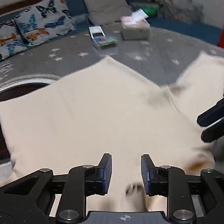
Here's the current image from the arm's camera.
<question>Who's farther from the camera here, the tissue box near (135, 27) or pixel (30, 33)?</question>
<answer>Pixel (30, 33) is further away.</answer>
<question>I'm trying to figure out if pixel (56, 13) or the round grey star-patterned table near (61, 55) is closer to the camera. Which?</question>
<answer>The round grey star-patterned table near (61, 55) is the nearer one.</answer>
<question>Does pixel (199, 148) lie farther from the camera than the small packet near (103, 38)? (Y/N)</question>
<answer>N.</answer>
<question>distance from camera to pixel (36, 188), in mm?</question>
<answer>It's roughly 77 millimeters from the lens.</answer>
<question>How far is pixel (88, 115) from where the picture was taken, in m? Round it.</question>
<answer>0.31 meters.</answer>
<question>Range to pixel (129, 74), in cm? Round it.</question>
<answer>Estimated at 39 centimeters.</answer>
